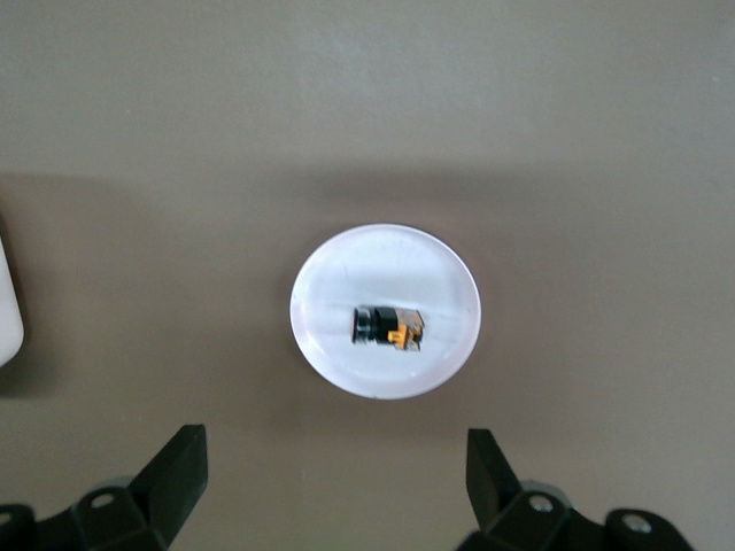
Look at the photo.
### What is the distance between the camera and the surface at (269, 99) in mm?
The estimated depth of the surface at (269, 99) from the camera is 391 mm.

### The surface at (278, 358) — depth in mm?
The estimated depth of the surface at (278, 358) from the camera is 478 mm.

### Please estimate how far the surface at (527, 234) lies from the surface at (465, 243). In mm, please.
The surface at (527, 234) and the surface at (465, 243) are 58 mm apart.

### What's the depth to the surface at (465, 243) in mm?
Along the camera's viewing axis, the surface at (465, 243) is 424 mm out.

### When you look at this photo, can you tell me which of the two, the surface at (585, 253) or the surface at (601, 52), is positioned farther away from the camera that took it?
Out of the surface at (585, 253) and the surface at (601, 52), the one further from the camera is the surface at (585, 253).

### Determine the distance from the surface at (269, 99) to the surface at (585, 253). In mm, please.
The segment joining the surface at (269, 99) and the surface at (585, 253) has a length of 324 mm.

